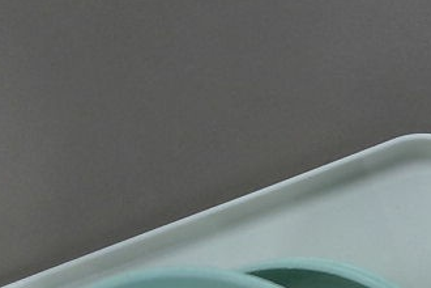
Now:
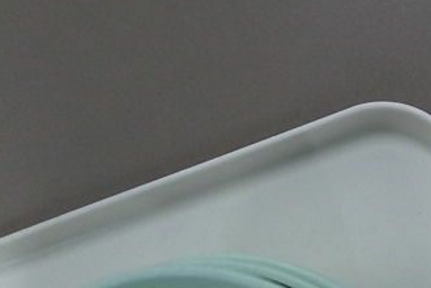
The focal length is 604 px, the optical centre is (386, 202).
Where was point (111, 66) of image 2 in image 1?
[181, 102]
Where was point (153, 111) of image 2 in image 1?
[218, 142]
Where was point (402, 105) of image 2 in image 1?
out of view
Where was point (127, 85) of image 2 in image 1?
[195, 119]
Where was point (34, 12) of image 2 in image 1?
[112, 55]
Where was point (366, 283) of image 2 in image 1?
out of view
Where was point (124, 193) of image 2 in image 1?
[194, 215]
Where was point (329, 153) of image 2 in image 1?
[374, 179]
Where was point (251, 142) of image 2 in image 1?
[304, 168]
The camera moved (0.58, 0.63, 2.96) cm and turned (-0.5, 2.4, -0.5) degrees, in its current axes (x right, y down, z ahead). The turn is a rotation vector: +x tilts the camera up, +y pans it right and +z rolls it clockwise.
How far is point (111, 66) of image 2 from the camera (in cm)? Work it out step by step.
Same point in image 1: (181, 102)
Lens distortion: small
With the camera's turn undone = (181, 102) rotated by (0.5, -2.4, 0.5) degrees = (153, 93)
Disparity in x = 153 − 111 = 42 px
Pixels from centre = 153 − 386 = -233 px
Depth = (focal length × move right − pixels from centre × move ahead) ÷ disparity = (604 × 0.58 − (-233) × 2.96) ÷ 42 = (350.32 − (-689.68)) ÷ 42 = 1040 ÷ 42 = 24.8 cm
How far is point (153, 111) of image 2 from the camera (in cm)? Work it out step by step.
Same point in image 1: (218, 142)
Lens distortion: small
With the camera's turn undone = (218, 142) rotated by (0.5, -2.4, 0.5) degrees = (191, 134)
Disparity in x = 191 − 153 = 38 px
Pixels from centre = 191 − 386 = -195 px
Depth = (focal length × move right − pixels from centre × move ahead) ÷ disparity = (604 × 0.58 − (-195) × 2.96) ÷ 38 = (350.32 − (-577.2)) ÷ 38 = 927.52 ÷ 38 = 24.4 cm
